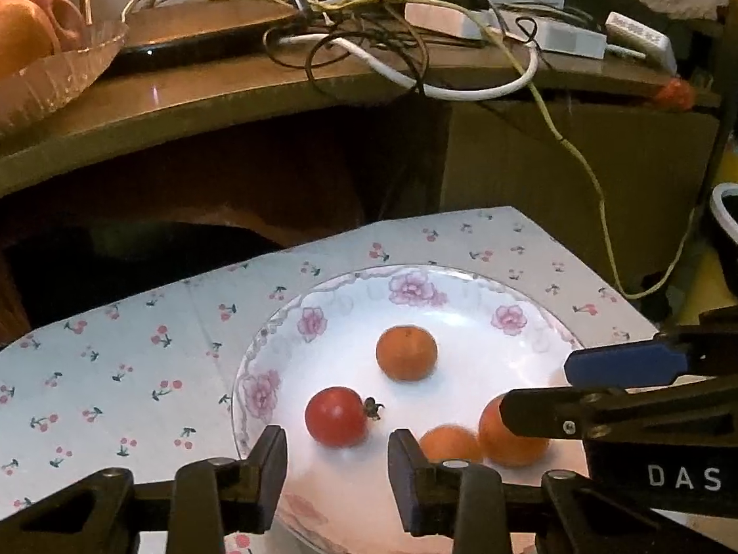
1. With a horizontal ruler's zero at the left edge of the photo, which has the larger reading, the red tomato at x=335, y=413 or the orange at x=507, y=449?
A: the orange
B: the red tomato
A
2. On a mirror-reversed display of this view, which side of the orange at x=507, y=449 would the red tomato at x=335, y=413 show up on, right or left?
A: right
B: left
A
